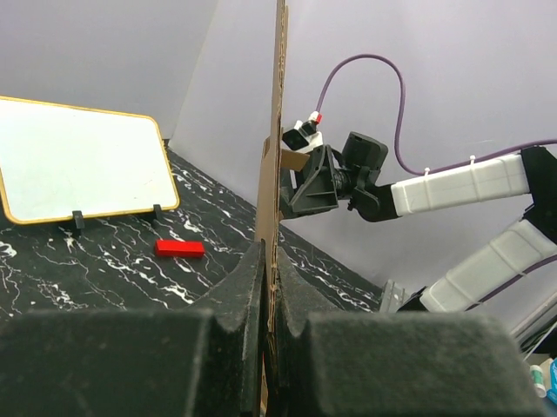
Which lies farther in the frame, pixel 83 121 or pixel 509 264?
pixel 83 121

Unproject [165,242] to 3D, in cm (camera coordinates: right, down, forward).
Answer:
(-18.9, 5.7, 60.7)

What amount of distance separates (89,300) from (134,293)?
0.062 metres

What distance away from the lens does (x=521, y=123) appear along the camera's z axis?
0.664m

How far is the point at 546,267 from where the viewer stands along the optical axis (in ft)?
2.384

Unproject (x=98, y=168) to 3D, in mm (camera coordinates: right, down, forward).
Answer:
(-309, -74, 603)

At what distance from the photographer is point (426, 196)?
0.521 metres

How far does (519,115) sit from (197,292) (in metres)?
0.697

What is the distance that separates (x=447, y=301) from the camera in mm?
517

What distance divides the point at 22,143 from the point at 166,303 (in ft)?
1.100

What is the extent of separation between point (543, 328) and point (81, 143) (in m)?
0.998

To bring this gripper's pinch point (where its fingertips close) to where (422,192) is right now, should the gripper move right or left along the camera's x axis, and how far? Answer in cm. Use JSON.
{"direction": "right", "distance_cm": 23.3}

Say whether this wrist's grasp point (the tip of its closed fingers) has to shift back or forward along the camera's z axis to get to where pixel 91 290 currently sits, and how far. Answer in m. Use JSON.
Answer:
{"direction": "forward", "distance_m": 0.328}

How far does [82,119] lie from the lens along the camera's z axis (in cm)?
61.0

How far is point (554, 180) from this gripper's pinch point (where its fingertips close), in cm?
44.6

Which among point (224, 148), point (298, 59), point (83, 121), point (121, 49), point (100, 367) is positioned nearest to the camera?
point (100, 367)

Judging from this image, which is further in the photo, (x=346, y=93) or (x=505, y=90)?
(x=346, y=93)

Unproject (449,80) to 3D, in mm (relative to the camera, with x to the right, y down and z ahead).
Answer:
(365, -269, 696)

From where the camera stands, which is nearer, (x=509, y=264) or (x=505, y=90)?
(x=509, y=264)

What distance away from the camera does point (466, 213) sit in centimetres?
75.1

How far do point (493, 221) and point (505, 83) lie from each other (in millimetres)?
282

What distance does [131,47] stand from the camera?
2.435ft

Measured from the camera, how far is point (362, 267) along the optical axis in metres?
0.871

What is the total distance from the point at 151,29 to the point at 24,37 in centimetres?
27.4

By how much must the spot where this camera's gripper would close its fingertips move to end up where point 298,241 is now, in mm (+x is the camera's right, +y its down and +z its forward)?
(68, 59, 699)

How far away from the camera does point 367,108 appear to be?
783mm

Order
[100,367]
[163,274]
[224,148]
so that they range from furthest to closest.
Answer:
[224,148]
[163,274]
[100,367]
